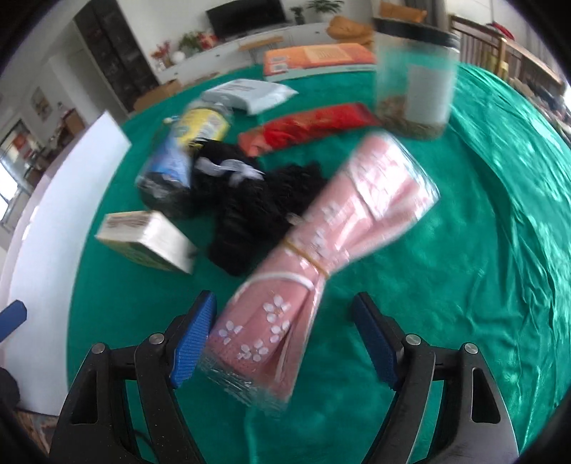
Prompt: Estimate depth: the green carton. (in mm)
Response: green carton not found

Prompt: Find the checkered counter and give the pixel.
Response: not in the image

